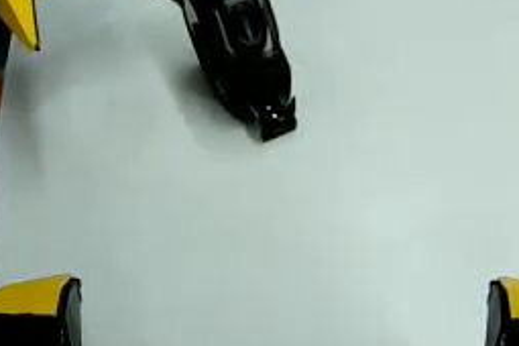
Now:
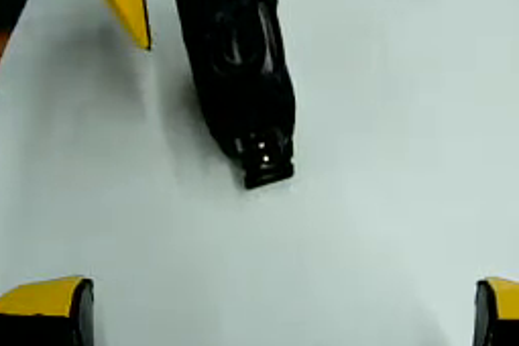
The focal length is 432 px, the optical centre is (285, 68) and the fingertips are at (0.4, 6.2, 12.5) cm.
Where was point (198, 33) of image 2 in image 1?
[213, 23]
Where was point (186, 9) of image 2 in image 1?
[201, 5]
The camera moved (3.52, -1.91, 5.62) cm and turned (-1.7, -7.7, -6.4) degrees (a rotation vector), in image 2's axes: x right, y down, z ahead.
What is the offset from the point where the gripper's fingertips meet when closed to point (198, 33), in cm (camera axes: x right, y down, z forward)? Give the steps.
In image 1: (213, 23)
Lens distortion: small
Corrected for the turn = (213, 23) rotated by (1.7, 7.7, 6.4) degrees = (278, 6)
Shift in x = 278 - 198 = 80 px
Pixels from centre = 278 - 285 = -7 px
Depth = (focal length * move right - pixels from centre * move ahead) / shift = (432 * 3.52 - (-7) * 5.62) / 80 = (1520.64 - (-39.34)) / 80 = 1559.98 / 80 = 19.5 cm
Right of the camera = (x - centre x) * depth / focal length = (198 - 285) * 19.5 / 432 = -3.9 cm
Down from the camera = (y - centre y) * depth / focal length = (33 - 68) * 19.5 / 432 = -1.6 cm
Offset = (right, down, depth) - fingertips = (-3.9, -1.6, 19.5) - (0.4, 6.2, 12.5) = (-4.3, -7.8, 7.0) cm
Is that point where the fingertips would close? no
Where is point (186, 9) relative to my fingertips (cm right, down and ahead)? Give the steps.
In image 1: (201, 5)
Lens distortion: small
Corrected for the turn = (201, 5) rotated by (1.7, 7.7, 6.4) degrees = (268, -13)
Shift in x = 268 - 186 = 82 px
Pixels from centre = 268 - 285 = -17 px
Depth = (focal length * move right - pixels from centre * move ahead) / shift = (432 * 3.52 - (-17) * 5.62) / 82 = (1520.64 - (-95.54)) / 82 = 1616.18 / 82 = 19.7 cm
Right of the camera ≈ -4.7 cm
Down from the camera ≈ -2.8 cm
Offset = (right, down, depth) - fingertips = (-4.7, -2.8, 19.7) - (0.4, 6.2, 12.5) = (-5.1, -9.0, 7.2) cm
Is that point where the fingertips would close? no
